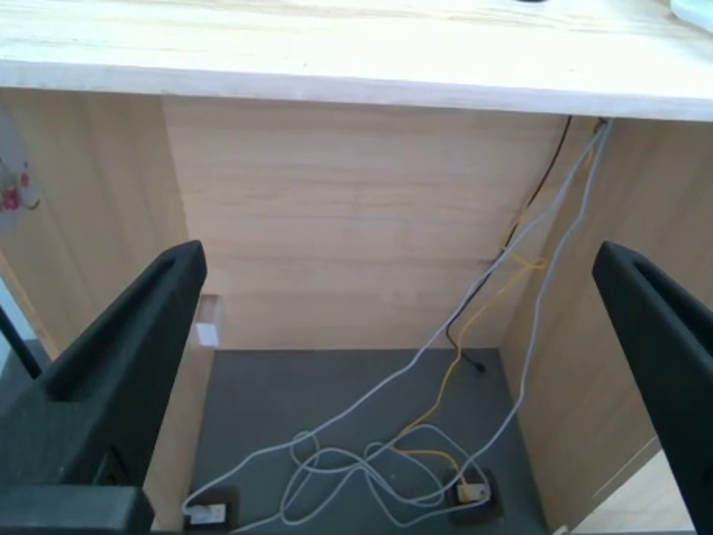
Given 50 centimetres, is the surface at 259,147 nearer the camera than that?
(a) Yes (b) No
(b) No

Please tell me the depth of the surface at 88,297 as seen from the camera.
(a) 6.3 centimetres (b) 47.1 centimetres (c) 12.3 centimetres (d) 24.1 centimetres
(b) 47.1 centimetres

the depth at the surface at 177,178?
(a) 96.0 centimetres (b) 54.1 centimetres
(a) 96.0 centimetres

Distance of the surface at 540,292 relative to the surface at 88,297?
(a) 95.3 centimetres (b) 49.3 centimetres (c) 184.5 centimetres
(a) 95.3 centimetres

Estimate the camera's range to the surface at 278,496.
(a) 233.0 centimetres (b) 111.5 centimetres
(b) 111.5 centimetres

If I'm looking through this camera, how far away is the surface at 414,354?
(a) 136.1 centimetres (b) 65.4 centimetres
(a) 136.1 centimetres

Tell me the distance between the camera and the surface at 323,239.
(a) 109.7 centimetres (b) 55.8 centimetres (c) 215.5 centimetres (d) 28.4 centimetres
(a) 109.7 centimetres

